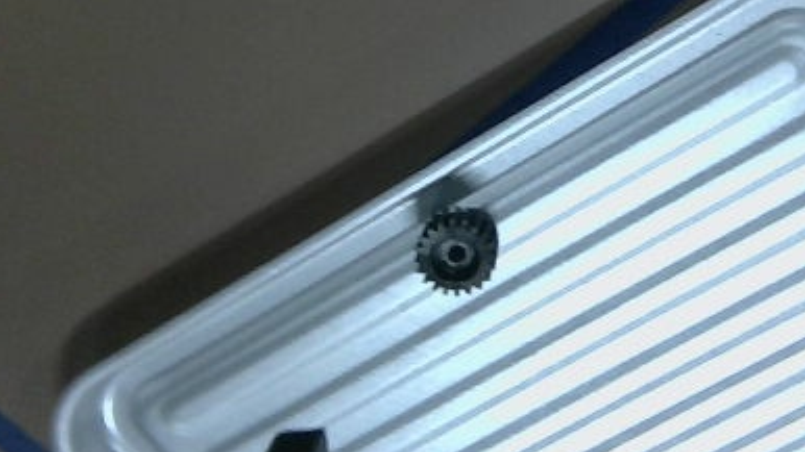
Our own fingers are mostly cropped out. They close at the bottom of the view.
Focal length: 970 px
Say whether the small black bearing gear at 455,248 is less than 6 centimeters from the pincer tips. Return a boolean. False
